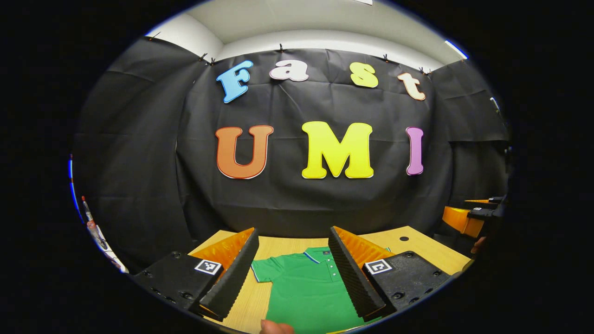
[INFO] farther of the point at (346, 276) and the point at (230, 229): The point at (230, 229).
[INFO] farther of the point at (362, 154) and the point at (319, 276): The point at (362, 154).
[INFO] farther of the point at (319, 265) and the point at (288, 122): The point at (288, 122).
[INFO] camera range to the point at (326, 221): 641 millimeters.
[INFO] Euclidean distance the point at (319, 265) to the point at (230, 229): 509 millimeters.
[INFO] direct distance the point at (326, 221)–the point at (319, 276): 323 millimeters.
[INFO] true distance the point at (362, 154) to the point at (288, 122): 391 millimeters.
